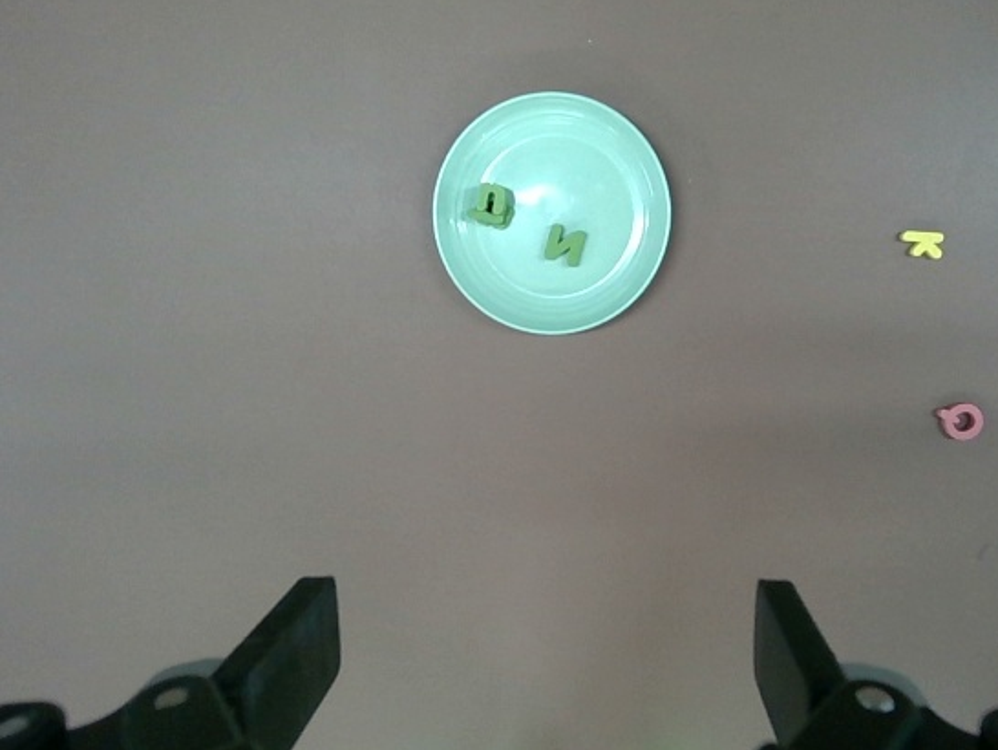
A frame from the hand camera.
how wide would u say the green plate at pixel column 582, row 171 is
Around 19.8 cm across.

What is the distance between the camera and the green plate at pixel column 582, row 171?
The green plate at pixel column 582, row 171 sits about 60.3 cm away.

